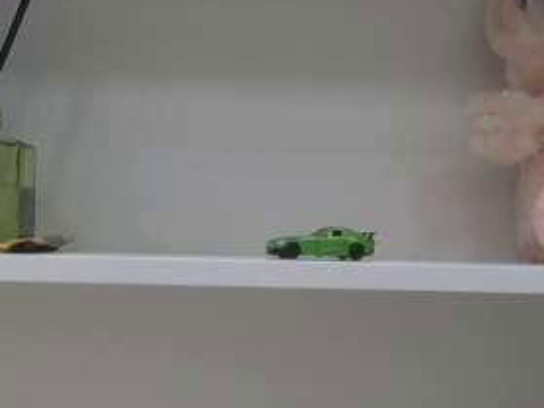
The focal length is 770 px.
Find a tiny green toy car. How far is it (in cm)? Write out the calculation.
Position in the image: (330, 241)
Endpoints: (268, 243), (373, 243)
Apparent span = 373 - 268 = 105 px
Real span: about 7.9 cm
Distance = focal length * real span / apparent span = 770 * 7.9 / 105 = 57.9 cm
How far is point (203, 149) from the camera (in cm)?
74.5
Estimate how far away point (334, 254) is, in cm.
57.2
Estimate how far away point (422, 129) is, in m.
0.749
